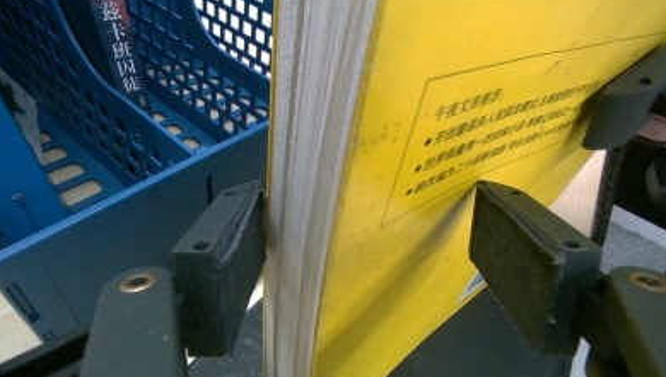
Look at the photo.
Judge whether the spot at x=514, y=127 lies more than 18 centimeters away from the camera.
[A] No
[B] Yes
A
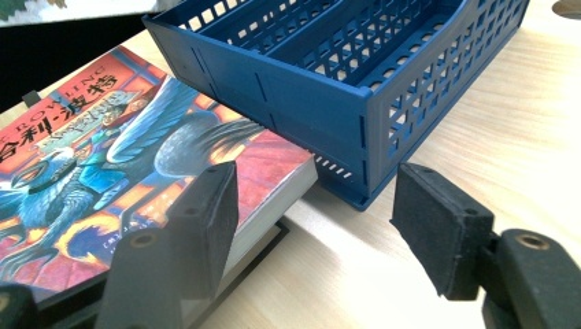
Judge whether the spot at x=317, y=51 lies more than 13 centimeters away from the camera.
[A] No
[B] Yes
B
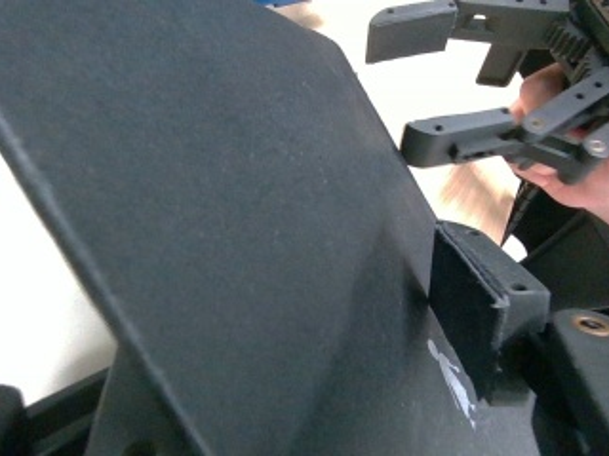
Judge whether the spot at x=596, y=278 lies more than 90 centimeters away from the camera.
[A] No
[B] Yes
A
